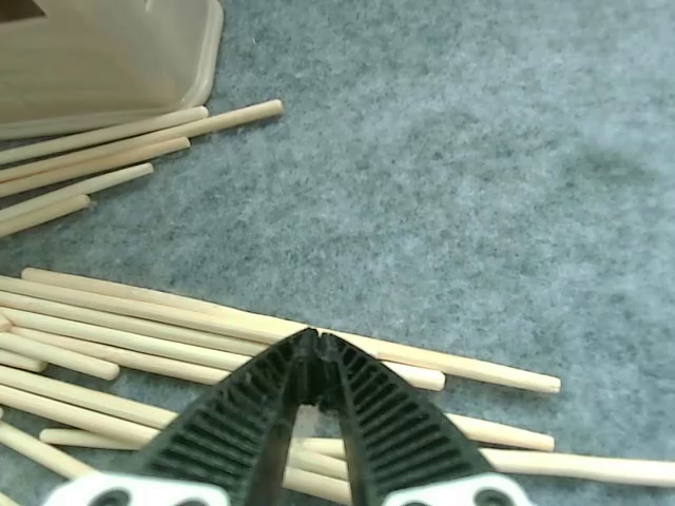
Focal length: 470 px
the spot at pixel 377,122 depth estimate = 18.2 cm
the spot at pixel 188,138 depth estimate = 19.8 cm
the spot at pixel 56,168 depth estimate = 20.1 cm
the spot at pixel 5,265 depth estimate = 19.2 cm
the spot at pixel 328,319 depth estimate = 15.8 cm
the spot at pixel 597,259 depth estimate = 14.9 cm
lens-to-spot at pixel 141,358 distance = 16.1 cm
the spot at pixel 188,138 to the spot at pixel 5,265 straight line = 8.9 cm
